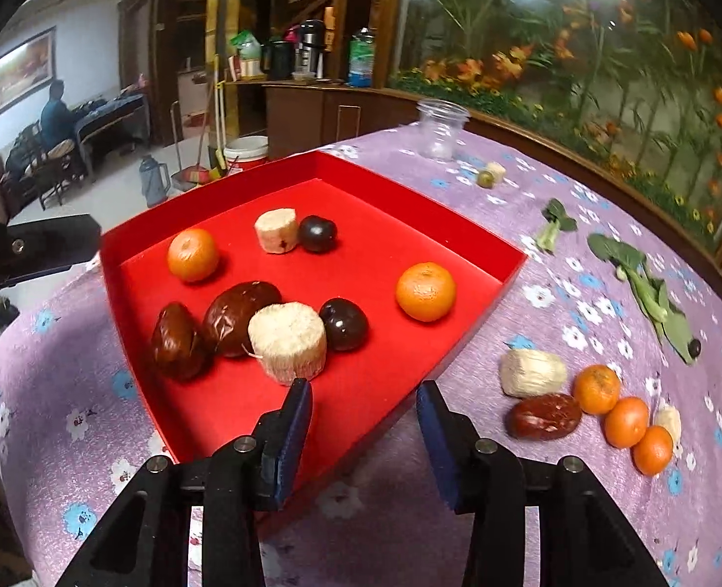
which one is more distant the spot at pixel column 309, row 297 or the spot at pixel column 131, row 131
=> That's the spot at pixel column 131, row 131.
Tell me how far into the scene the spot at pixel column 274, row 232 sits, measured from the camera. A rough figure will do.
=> It's roughly 205 millimeters from the lens.
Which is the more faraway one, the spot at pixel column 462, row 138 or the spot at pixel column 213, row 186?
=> That would be the spot at pixel column 462, row 138.
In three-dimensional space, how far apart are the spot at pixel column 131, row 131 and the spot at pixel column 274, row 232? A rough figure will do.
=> Roughly 4192 millimeters in a straight line.
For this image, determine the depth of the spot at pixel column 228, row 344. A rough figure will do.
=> About 139 millimeters from the camera.
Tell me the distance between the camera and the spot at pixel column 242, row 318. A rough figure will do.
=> It's about 141 millimeters away.
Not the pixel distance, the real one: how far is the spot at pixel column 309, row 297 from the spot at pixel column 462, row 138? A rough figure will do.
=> Roughly 527 millimeters in a straight line.
